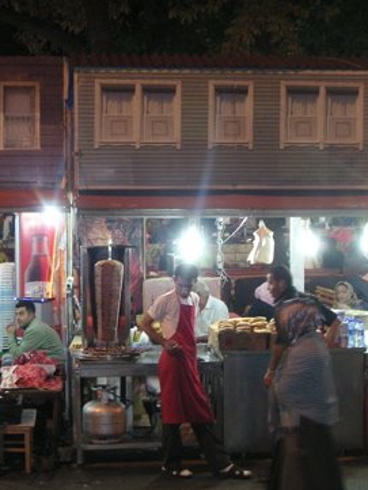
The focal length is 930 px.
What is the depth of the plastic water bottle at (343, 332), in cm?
1051.6
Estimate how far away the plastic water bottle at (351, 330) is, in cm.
1069.5
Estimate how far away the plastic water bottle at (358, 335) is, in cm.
1071.1
